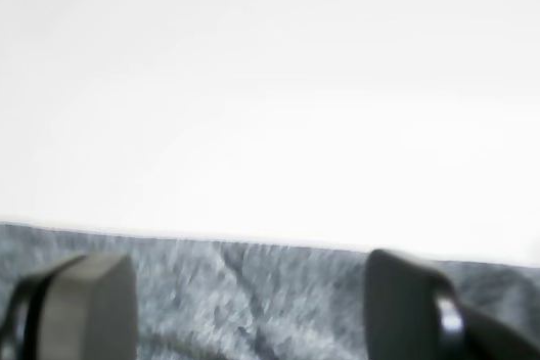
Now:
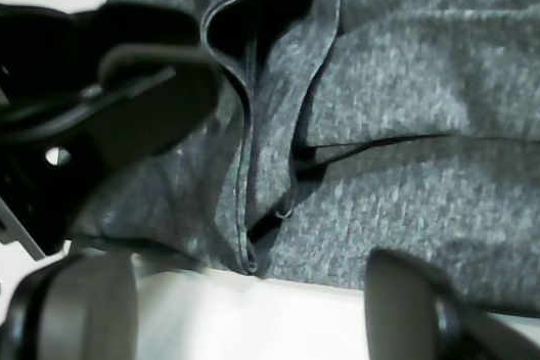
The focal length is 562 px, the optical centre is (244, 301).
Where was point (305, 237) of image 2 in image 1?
out of view
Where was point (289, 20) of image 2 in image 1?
hidden
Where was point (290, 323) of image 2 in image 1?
out of view
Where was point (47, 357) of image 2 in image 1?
on the gripper
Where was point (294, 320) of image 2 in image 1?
out of view
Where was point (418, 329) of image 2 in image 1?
on the gripper
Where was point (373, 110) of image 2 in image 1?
out of view
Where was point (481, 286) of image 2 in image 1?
out of view
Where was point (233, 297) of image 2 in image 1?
out of view
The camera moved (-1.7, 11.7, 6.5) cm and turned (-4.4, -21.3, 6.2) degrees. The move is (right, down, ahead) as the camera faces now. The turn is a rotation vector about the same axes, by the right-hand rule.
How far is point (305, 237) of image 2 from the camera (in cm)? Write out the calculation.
Same point in image 1: out of view, so can't triangulate
Depth by eye ≈ 24.5 cm
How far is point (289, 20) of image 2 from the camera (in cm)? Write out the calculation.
Same point in image 1: hidden, so can't triangulate
Depth by eye ≈ 24.9 cm
